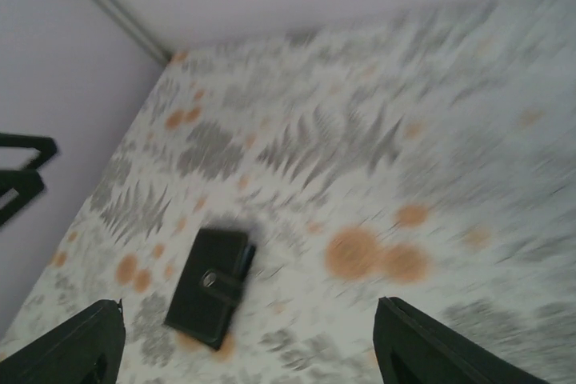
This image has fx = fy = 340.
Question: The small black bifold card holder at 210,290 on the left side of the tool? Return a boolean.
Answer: True

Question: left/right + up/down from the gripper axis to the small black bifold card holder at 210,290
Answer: 3.9 centimetres left, then 14.3 centimetres down.

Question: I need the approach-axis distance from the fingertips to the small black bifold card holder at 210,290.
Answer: 17.6 centimetres.

